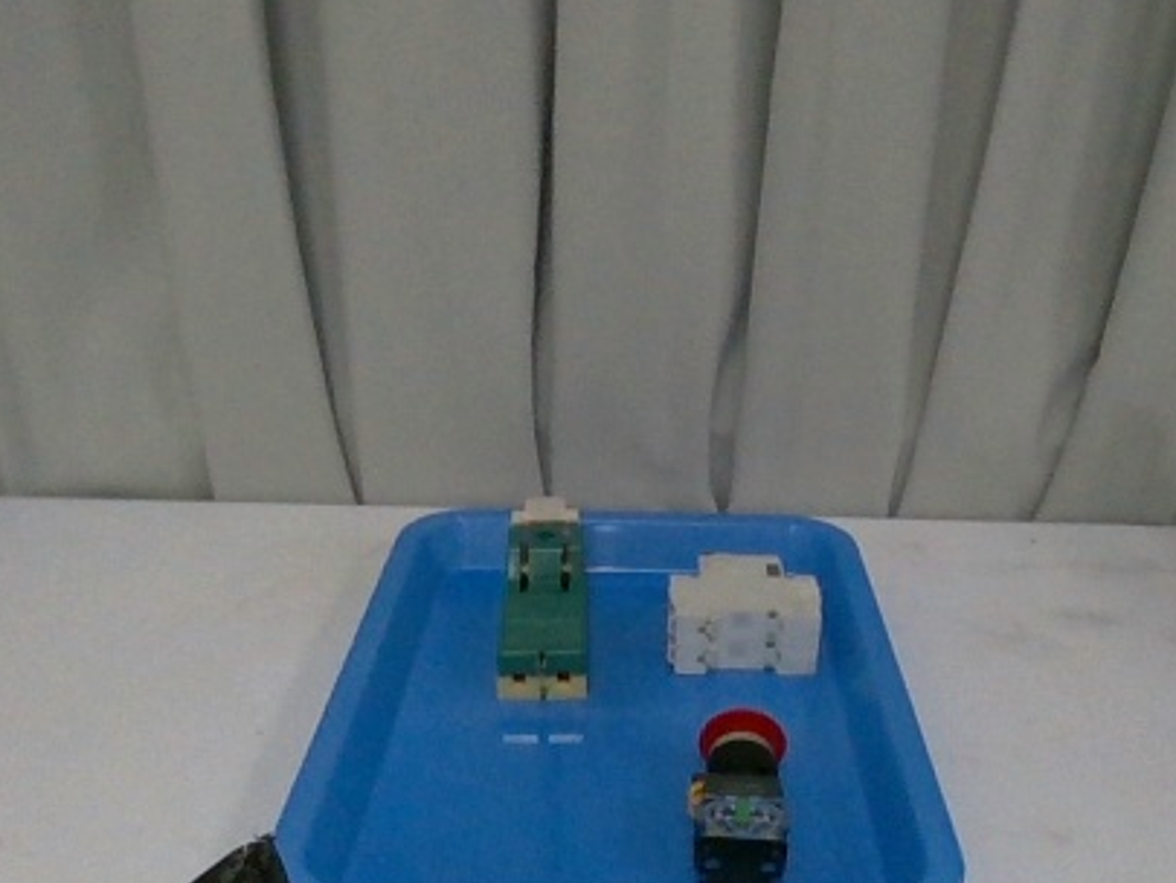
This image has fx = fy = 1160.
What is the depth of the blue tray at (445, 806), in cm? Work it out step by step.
Actual size ≈ 25.8 cm
Edge pixels: (322, 716), (914, 725)
Size in pixels = √((914 - 322)² + (725 - 716)²) = 592 px
Distance = focal length × actual size / size in pixels = 1160 × 25.8 / 592 = 50.6 cm
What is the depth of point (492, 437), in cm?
71.6
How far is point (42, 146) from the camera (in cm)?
63.1
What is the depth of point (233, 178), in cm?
63.0
